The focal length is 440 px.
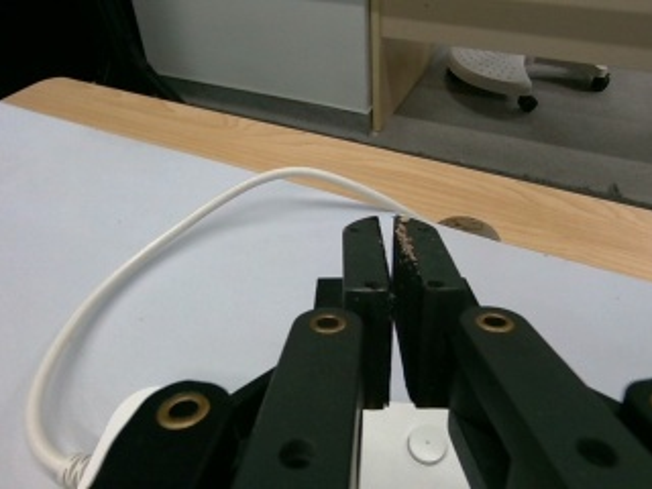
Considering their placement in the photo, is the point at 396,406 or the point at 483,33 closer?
the point at 396,406

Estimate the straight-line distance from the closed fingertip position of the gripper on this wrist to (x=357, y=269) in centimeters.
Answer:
2.8

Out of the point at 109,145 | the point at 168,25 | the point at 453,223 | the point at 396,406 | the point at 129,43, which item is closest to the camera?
the point at 396,406

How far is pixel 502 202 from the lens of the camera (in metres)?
0.34

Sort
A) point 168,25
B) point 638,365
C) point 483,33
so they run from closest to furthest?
point 638,365
point 483,33
point 168,25

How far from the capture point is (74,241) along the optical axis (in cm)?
32.2

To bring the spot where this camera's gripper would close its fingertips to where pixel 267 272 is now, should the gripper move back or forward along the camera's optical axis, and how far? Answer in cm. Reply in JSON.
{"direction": "forward", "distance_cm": 17.2}

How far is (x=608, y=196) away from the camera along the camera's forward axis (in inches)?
49.68

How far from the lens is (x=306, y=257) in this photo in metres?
0.29

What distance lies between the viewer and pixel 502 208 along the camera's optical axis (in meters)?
0.34

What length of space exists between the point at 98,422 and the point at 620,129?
70.66 inches

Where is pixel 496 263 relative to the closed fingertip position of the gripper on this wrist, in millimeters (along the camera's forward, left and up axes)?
(159, -91, -6)

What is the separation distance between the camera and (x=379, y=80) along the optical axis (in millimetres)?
1446

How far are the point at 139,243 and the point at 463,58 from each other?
1.74 meters

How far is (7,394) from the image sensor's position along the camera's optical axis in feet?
0.79

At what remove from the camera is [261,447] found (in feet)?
0.16

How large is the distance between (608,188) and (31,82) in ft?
5.30

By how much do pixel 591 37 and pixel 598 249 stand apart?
1.09 meters

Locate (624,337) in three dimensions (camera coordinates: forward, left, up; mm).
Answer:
(227, -160, -50)

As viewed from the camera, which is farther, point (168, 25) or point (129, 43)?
point (168, 25)

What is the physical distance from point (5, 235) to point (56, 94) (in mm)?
289

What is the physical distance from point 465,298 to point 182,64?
184.1 cm

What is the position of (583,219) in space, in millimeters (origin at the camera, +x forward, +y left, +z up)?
(321, -194, 19)

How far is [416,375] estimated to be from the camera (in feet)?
0.27

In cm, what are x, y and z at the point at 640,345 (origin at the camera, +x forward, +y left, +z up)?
(22.3, -16.6, -5.3)

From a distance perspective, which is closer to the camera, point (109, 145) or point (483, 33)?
point (109, 145)

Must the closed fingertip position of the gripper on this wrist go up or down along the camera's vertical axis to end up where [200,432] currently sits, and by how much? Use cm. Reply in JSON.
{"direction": "down", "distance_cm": 1.7}
